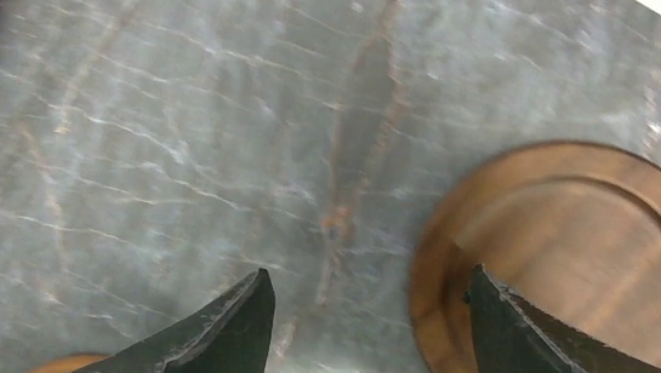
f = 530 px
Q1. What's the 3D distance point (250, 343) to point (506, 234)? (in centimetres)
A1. Approximately 7.8 centimetres.

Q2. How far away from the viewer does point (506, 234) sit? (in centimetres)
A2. Approximately 14.8 centimetres.

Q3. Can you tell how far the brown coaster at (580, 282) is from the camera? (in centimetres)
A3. Approximately 14.3 centimetres.

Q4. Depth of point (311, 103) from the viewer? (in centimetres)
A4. Approximately 16.7 centimetres.

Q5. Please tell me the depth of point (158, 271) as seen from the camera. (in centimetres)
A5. Approximately 17.9 centimetres.

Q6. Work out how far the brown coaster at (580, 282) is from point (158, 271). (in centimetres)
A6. Approximately 13.4 centimetres.

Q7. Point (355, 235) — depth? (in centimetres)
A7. Approximately 16.4 centimetres.

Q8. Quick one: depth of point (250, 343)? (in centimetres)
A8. Approximately 11.9 centimetres.

